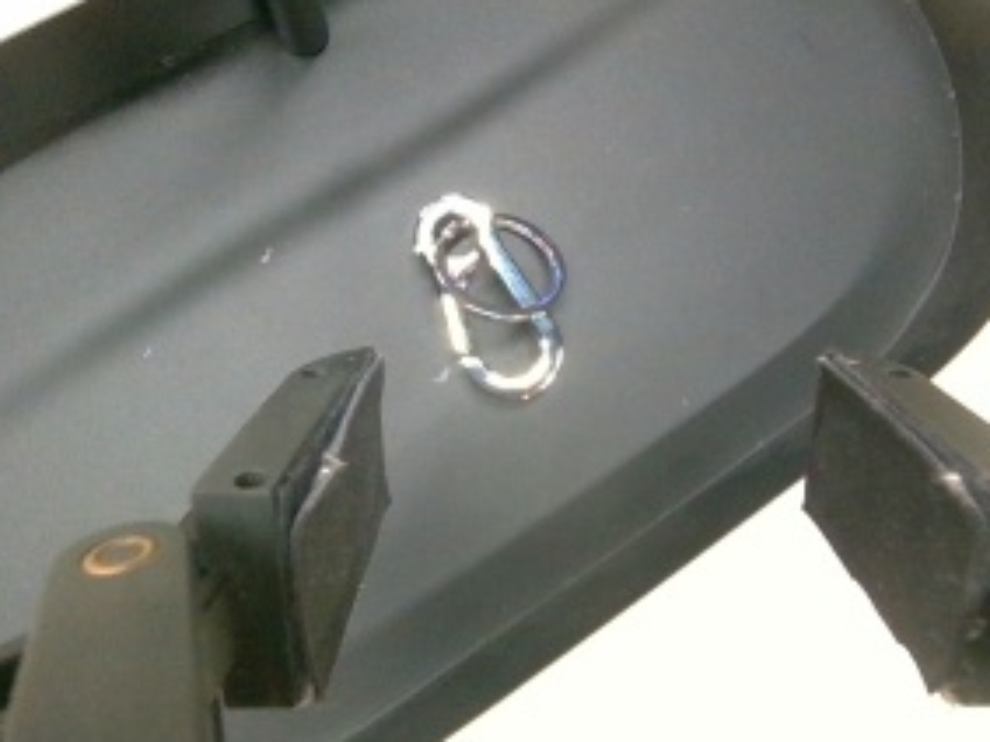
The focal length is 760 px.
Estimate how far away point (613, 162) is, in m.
0.186
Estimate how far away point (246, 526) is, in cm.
6.9
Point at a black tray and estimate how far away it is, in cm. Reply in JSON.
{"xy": [99, 232], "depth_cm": 16.5}
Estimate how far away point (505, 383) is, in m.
0.177
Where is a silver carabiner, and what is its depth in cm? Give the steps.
Position in the image: (456, 222)
Opposite edges: (467, 199), (540, 389)
Span in the image = √((540 - 467)² + (389 - 199)²) = 204 px
Actual span ≈ 4.8 cm
Distance = focal length × actual span / span in the image = 760 × 4.8 / 204 = 17.9 cm
